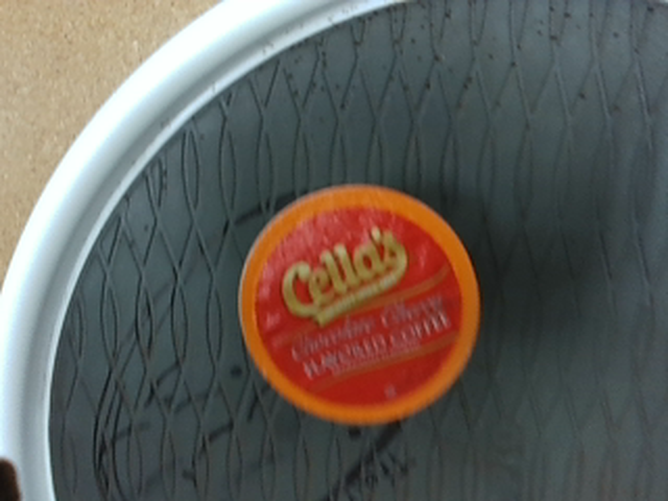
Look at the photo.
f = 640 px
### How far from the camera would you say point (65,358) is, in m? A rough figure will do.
0.19 m.

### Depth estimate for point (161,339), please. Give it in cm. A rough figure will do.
19 cm.

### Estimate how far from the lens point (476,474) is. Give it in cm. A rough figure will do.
19 cm.

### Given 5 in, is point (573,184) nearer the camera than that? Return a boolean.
False

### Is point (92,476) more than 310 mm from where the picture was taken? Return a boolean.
False

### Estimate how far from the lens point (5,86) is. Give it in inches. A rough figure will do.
14 in.

